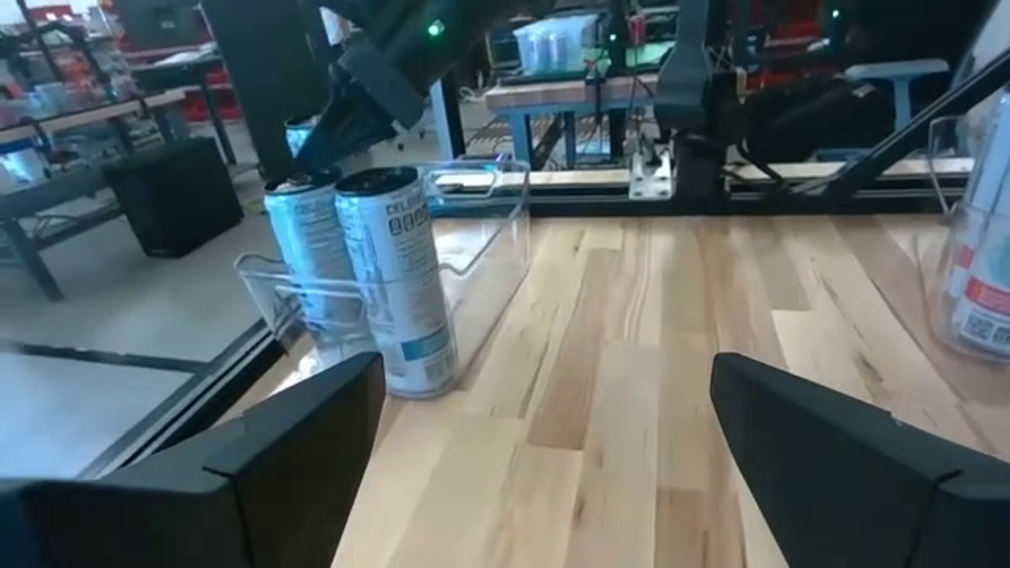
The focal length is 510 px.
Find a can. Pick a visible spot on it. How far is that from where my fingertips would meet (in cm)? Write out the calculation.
Where the fingertips would meet: at (555, 377), depth ≈ 11.0 cm
Can: at (384, 213), depth ≈ 30.8 cm
Ahead = object depth − fingertip depth = 30.8 − 11.0 = 19.8 cm
Right of the fingertips ≈ -8.5 cm
Down from the fingertips ≈ -6.4 cm
Distance = √(ahead² + right² + down²) = √(19.8² + (-8.5)² + (-6.4)²) = 22.5 cm
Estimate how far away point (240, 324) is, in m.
2.262
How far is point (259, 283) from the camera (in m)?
0.370
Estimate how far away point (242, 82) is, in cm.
221.1
